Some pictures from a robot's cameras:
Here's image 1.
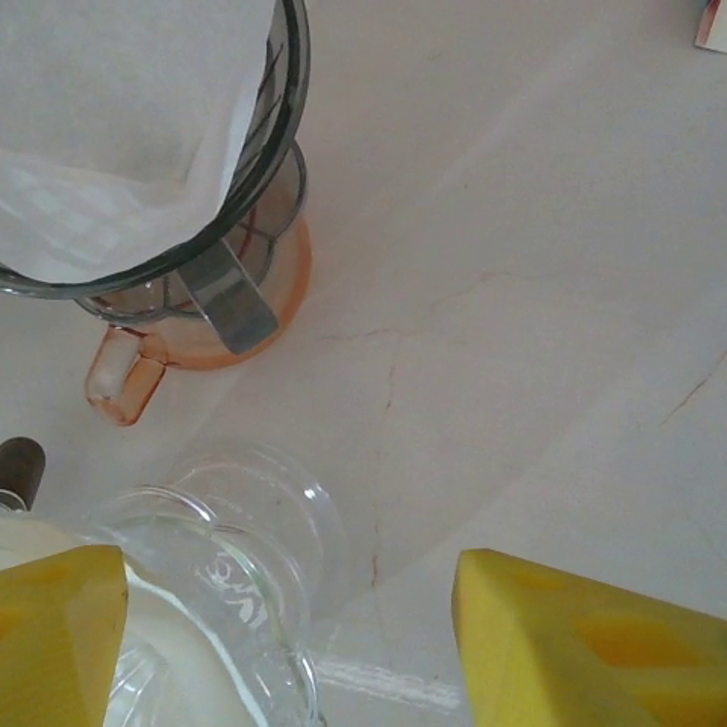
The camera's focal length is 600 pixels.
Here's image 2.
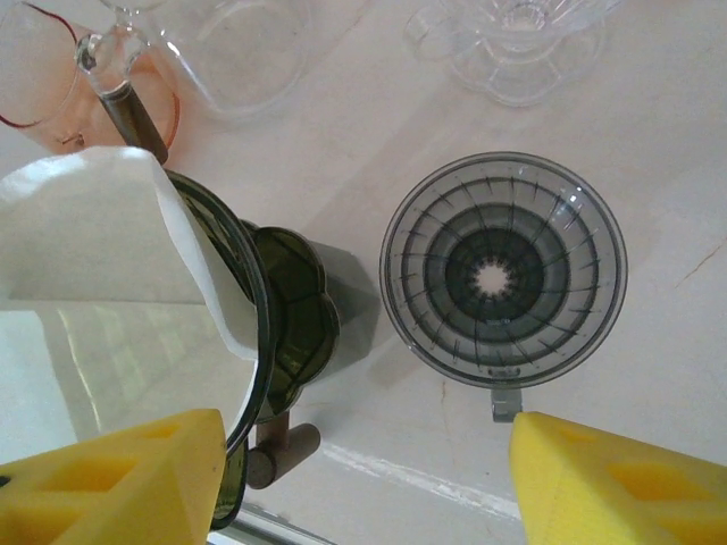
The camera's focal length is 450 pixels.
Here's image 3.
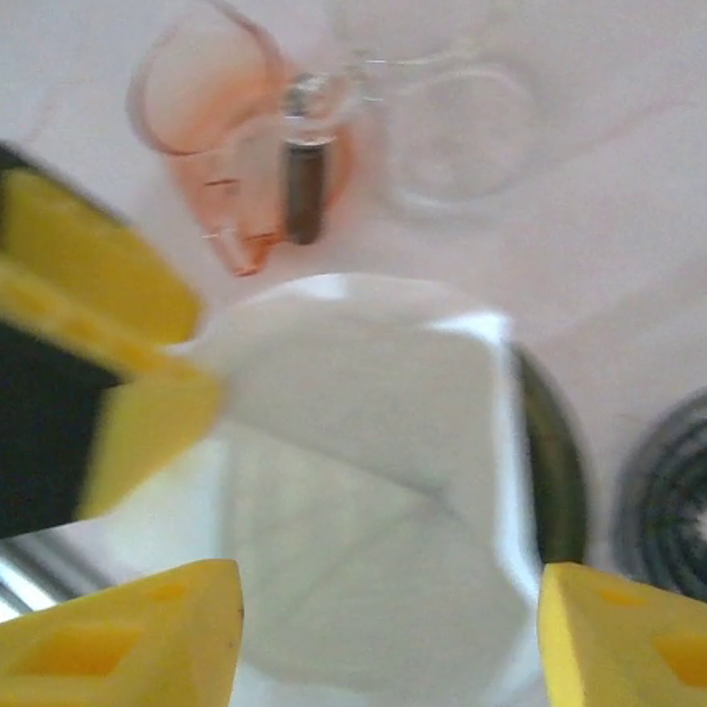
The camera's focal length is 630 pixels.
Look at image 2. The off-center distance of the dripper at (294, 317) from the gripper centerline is 0.03 meters to the left.
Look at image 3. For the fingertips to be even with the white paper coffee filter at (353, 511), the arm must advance 0.07 meters.
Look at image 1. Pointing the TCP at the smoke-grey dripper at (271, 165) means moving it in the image up.
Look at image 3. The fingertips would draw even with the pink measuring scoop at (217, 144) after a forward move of 0.33 meters.
